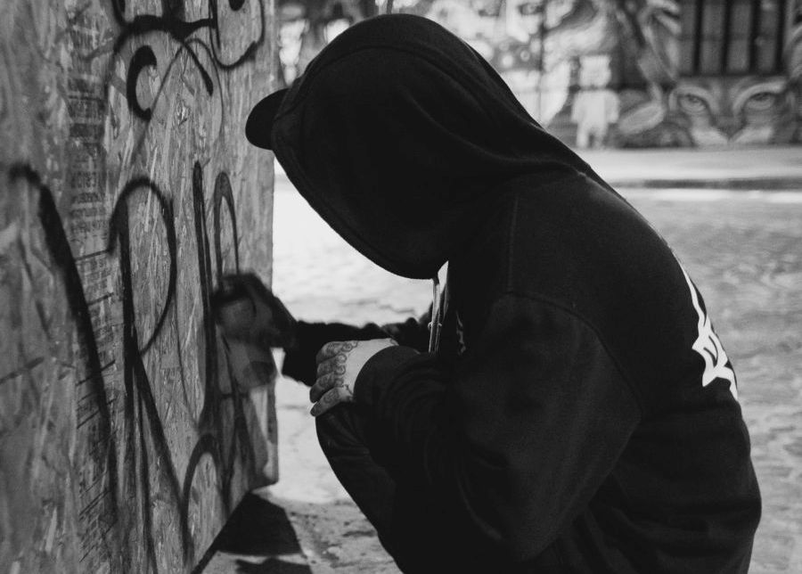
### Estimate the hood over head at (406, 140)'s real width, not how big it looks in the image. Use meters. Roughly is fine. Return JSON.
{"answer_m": 0.27}

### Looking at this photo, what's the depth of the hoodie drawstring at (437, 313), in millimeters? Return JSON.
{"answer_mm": 1608}

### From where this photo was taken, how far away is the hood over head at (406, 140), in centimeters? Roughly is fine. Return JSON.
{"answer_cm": 138}

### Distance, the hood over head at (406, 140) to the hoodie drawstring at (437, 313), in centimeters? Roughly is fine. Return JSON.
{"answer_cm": 30}

